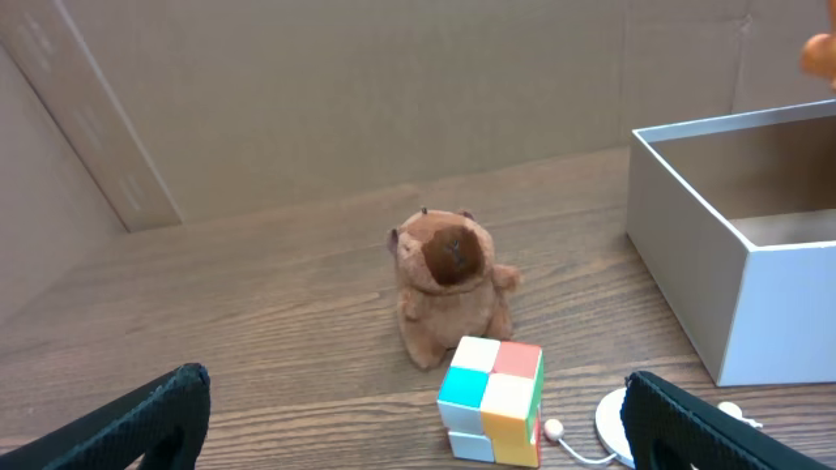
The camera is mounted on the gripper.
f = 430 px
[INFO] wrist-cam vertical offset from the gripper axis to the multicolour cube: 103mm down
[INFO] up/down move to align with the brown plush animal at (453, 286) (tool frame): 80mm down
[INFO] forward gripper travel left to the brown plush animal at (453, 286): 164mm
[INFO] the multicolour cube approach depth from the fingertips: 100mm
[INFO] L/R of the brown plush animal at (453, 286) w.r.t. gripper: right
